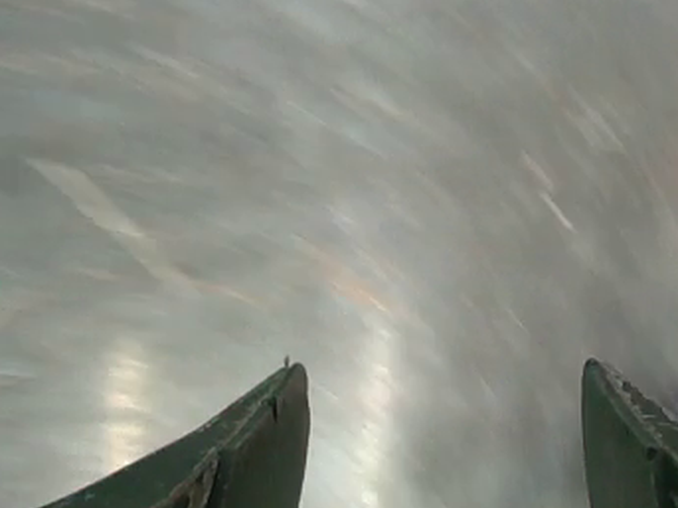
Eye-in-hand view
Query: Measure how far point (176, 252) and point (510, 72) are from each other. (Unit: mm)
Result: roughly 198 millimeters
Query: please estimate depth for point (364, 230)
(Unit: mm)
Result: roughly 354 millimeters
Query: How far is point (455, 131) from me, looking through this camera? (Unit: mm)
Result: roughly 380 millimeters
Query: Tell me how far it is between point (176, 505) and point (261, 198). (Unit: mm)
Result: roughly 249 millimeters
Query: Tell me the distance from the viewpoint to point (629, 174). (Unit: mm)
Result: roughly 450 millimeters
Query: How far is point (176, 252) from me, looking through this camera? (Unit: mm)
Result: roughly 310 millimeters
